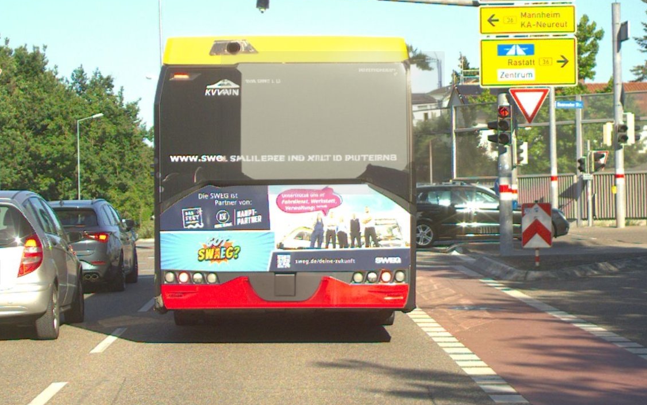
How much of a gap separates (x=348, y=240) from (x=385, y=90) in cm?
149

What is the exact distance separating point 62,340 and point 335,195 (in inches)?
143

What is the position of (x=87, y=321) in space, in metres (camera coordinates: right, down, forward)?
(-2.79, 1.39, 23.18)

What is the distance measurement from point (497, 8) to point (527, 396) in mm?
26311

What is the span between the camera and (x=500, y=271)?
34.6m

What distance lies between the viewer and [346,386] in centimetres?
1561

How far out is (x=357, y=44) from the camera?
749 inches

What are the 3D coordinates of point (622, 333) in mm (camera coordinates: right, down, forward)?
(3228, 1403, 21266)

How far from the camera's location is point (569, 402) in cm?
1446

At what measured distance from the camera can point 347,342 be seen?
19.9 meters

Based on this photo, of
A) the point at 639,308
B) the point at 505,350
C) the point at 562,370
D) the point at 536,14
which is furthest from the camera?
the point at 536,14

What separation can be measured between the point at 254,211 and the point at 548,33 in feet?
74.1

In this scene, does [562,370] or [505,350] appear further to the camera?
[505,350]

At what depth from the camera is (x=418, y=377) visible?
649 inches

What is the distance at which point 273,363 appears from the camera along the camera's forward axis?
17518 millimetres

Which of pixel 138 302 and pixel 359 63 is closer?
pixel 359 63

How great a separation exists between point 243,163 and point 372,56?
1.60 metres

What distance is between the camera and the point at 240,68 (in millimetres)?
18912

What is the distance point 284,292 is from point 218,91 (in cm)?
202

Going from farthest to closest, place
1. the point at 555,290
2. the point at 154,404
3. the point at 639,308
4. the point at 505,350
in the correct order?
the point at 555,290
the point at 639,308
the point at 505,350
the point at 154,404

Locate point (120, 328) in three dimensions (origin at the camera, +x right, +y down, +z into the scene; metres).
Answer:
(-2.30, 1.41, 22.22)

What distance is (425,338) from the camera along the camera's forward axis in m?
20.4
